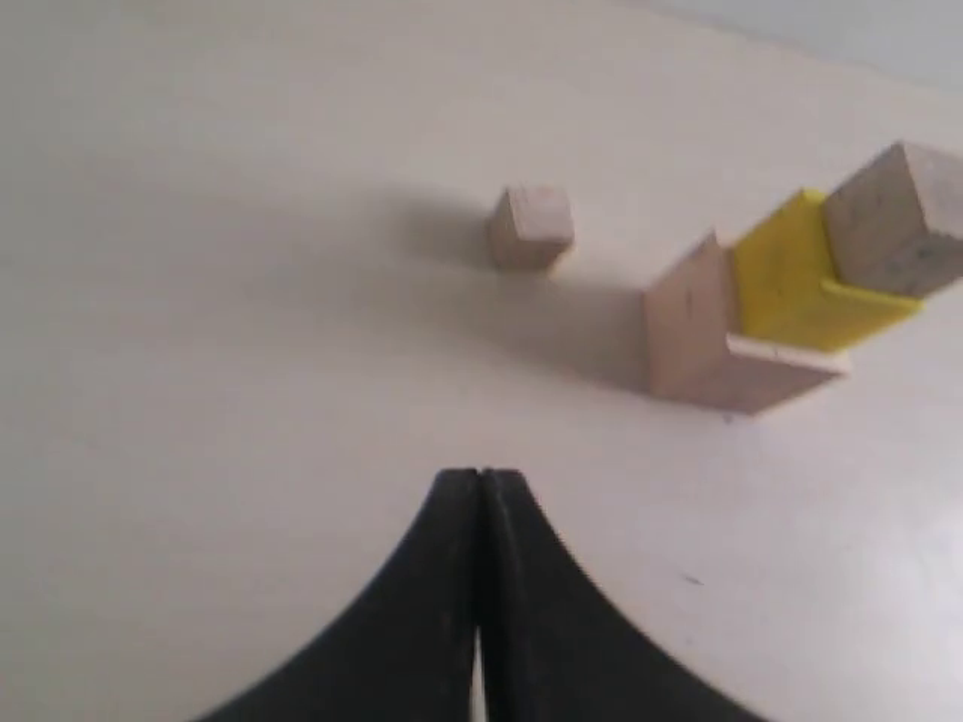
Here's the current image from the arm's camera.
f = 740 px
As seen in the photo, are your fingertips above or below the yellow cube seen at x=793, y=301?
below
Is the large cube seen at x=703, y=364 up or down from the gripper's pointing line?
down
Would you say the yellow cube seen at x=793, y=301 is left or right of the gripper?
right
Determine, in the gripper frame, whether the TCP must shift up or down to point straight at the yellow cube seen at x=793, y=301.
down
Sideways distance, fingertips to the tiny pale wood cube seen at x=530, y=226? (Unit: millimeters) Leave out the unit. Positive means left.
-28
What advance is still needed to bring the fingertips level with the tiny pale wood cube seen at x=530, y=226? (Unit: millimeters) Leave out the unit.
327
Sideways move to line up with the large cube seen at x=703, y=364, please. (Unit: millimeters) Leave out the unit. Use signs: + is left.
-121
